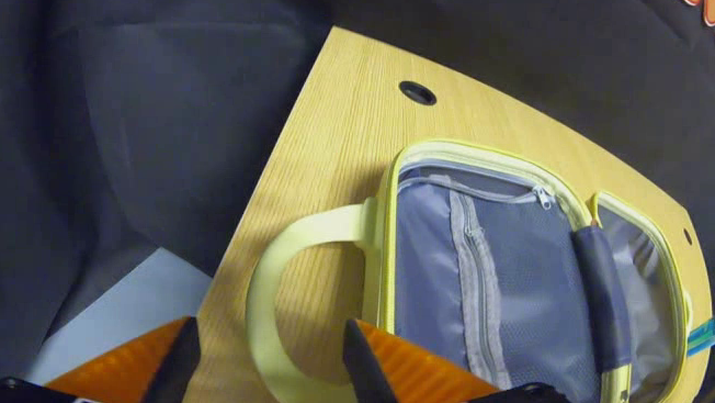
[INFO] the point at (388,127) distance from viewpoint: 41.9 cm.
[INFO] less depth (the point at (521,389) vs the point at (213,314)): The point at (521,389).
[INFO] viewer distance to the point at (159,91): 50.9 cm.
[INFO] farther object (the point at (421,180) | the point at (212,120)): The point at (212,120).
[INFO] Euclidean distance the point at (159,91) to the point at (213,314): 49.2 cm.
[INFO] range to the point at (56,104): 35.4 cm.
